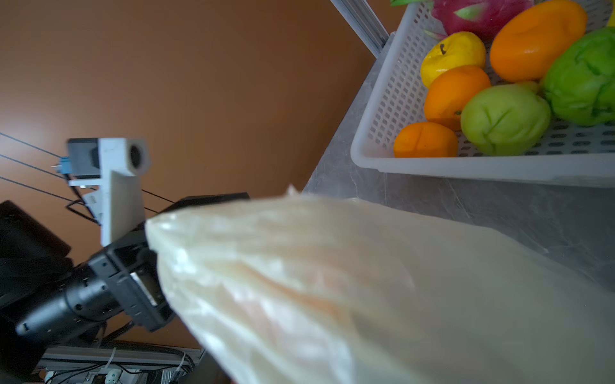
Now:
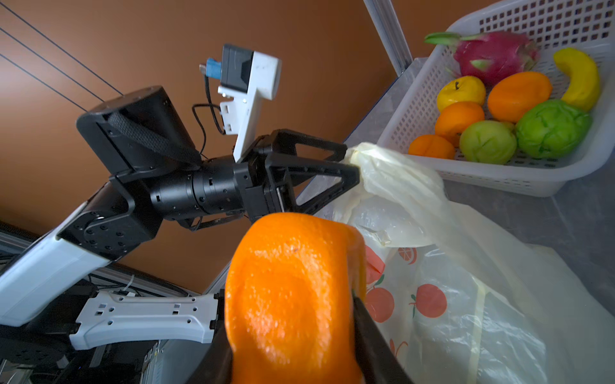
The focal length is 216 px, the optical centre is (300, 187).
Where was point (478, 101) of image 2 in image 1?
[476, 63]
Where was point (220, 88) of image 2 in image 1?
moved
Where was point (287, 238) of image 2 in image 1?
moved
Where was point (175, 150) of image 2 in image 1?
moved
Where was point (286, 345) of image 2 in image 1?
moved
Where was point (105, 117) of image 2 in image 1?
moved
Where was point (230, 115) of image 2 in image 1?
moved
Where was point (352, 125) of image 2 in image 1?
[334, 126]
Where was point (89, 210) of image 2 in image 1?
moved
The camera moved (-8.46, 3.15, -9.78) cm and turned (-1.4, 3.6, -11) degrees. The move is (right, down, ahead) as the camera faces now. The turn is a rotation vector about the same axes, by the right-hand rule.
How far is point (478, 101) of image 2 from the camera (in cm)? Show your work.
Match in image 1: (476, 63)
Lens distortion: small, but non-square pixels can throw off triangulation
Depth by eye ≈ 39.2 cm
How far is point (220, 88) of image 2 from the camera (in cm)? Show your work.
Match in image 1: it moved, so can't triangulate
Depth by eye ≈ 18.8 cm
